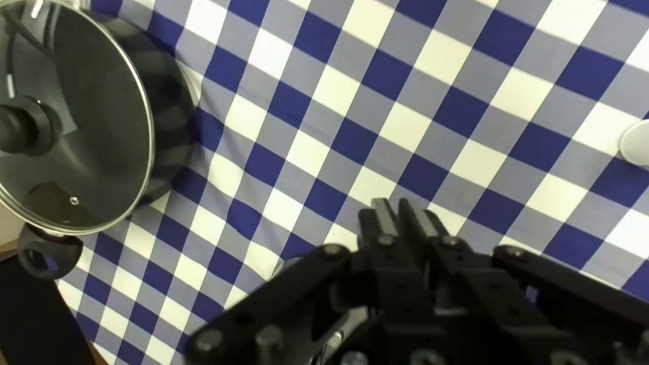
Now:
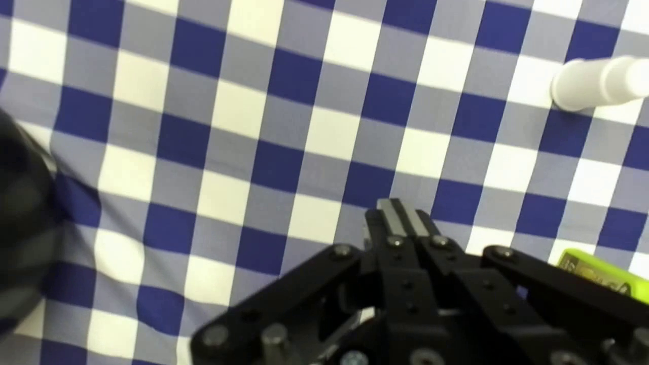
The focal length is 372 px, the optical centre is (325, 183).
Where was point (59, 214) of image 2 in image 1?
[192, 136]
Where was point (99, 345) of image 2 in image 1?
[197, 229]
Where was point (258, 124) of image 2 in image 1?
[348, 106]
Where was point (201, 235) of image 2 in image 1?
[285, 176]
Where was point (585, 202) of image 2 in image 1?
[622, 248]
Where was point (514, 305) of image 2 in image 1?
on the gripper
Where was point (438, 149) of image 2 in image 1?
[493, 164]
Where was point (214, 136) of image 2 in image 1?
[312, 106]
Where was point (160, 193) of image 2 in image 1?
[264, 138]
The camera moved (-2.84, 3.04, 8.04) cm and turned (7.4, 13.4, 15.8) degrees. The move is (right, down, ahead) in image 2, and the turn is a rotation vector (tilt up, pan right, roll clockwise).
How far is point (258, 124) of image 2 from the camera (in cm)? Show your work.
Same point in image 1: (348, 106)
Lens distortion: small
Corrected for the turn = (348, 106) rotated by (-7.4, -13.4, -15.8) degrees = (246, 162)
Parallax in y = 162 - 124 = 38 px
Pixels from centre = 162 - 183 = -21 px
Depth = (focal length · move down - pixels from centre · move ahead) / parallax = (372 · 3.04 - (-21) · 8.04) / 38 = (1130.88 - (-168.84)) / 38 = 1299.72 / 38 = 34.2 cm
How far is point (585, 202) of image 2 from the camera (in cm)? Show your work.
Same point in image 1: (622, 248)
Lens distortion: small
Corrected for the turn = (622, 248) rotated by (-7.4, -13.4, -15.8) degrees = (515, 223)
Parallax in x = 515 - 585 = -70 px
Pixels from centre = 515 - 325 = 190 px
Depth = (focal length · move right - pixels from centre · move ahead) / parallax = (372 · (-2.84) - 190 · 8.04) / (-70) = (-1056.48 - 1527.6) / (-70) = -2584.08 / (-70) = 36.9 cm
